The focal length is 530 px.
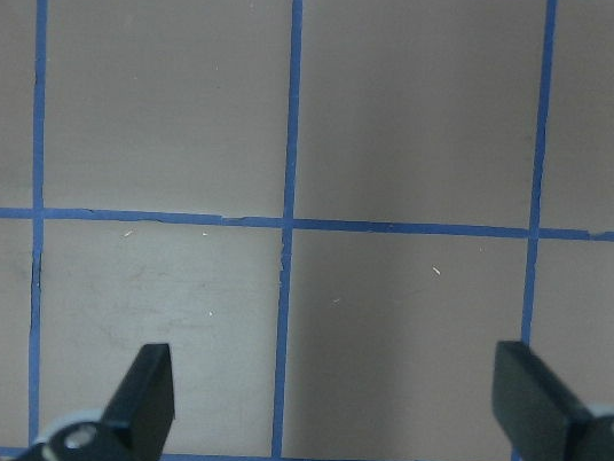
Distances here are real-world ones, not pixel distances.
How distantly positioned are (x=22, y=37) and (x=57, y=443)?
0.51 meters

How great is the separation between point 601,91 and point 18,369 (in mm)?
630

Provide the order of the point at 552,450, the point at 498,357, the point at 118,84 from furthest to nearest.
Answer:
the point at 118,84
the point at 498,357
the point at 552,450

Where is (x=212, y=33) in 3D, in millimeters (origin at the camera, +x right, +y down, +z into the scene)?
(-91, -188, 503)

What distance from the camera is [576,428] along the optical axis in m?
0.11

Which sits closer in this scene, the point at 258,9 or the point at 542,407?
the point at 542,407

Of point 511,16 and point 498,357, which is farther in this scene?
point 511,16

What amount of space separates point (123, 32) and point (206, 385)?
0.35 meters

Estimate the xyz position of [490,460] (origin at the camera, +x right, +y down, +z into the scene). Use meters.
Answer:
(0.180, 0.225, 0.527)

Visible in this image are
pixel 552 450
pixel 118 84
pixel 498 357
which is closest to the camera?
pixel 552 450

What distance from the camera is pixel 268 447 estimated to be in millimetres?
516

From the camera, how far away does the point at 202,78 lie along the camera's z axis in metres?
0.50

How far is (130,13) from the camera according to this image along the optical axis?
49.8cm

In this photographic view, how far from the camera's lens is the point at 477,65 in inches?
20.49

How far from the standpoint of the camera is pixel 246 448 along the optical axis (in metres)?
0.52

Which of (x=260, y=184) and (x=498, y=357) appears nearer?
(x=498, y=357)

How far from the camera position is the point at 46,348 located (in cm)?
50.3

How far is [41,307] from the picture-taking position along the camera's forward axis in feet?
1.64

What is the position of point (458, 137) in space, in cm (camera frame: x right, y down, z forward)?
(14.8, -9.1, 52.1)

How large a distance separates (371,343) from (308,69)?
0.894 ft

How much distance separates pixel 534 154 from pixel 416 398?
0.27 m

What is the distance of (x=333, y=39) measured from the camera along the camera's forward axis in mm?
511

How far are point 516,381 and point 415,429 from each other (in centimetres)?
42.2
